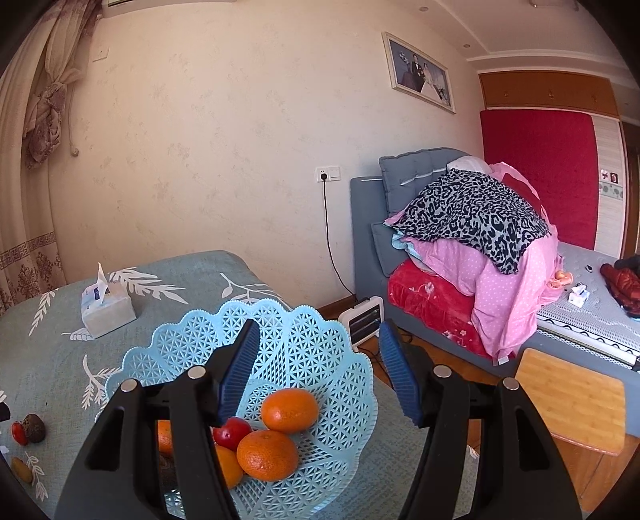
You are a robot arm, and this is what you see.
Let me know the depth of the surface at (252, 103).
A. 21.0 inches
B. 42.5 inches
B.
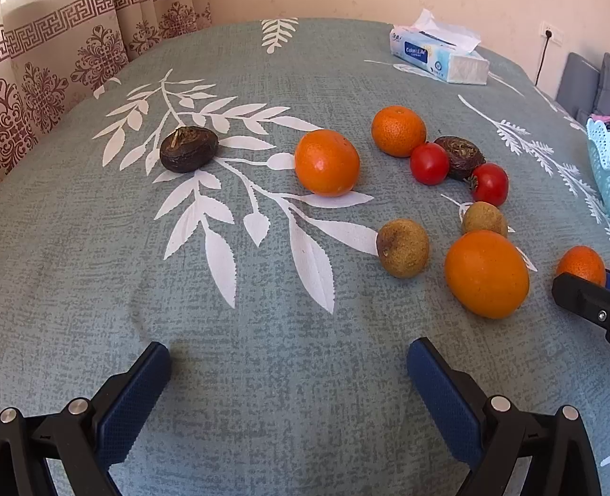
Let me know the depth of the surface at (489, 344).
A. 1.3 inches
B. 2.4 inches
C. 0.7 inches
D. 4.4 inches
D.
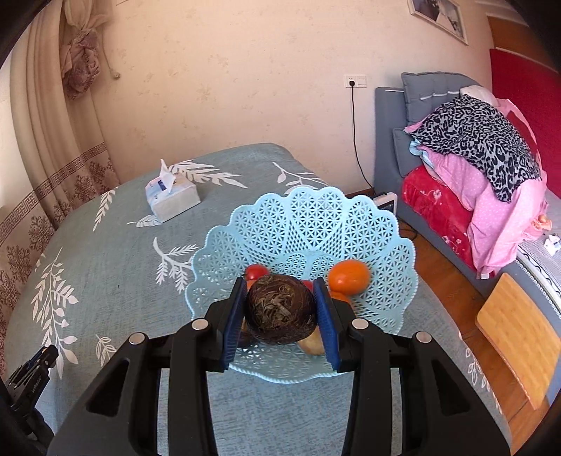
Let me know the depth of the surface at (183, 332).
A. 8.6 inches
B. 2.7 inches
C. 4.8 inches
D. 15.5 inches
B.
